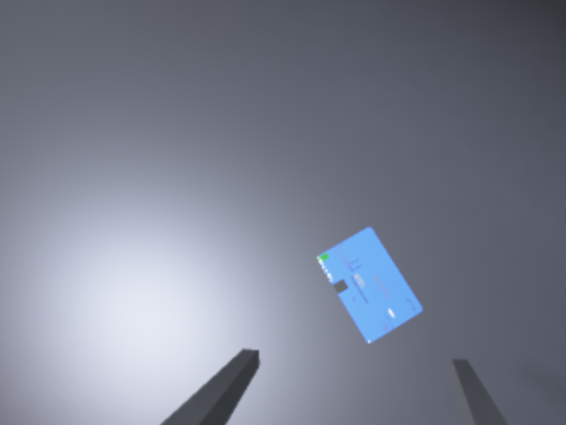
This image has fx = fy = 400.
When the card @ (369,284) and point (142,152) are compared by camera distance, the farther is point (142,152).
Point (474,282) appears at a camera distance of 30 centimetres.
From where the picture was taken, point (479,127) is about 35 centimetres away.
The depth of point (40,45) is 55 centimetres.
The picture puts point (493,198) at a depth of 32 centimetres.
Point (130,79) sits 46 centimetres from the camera.
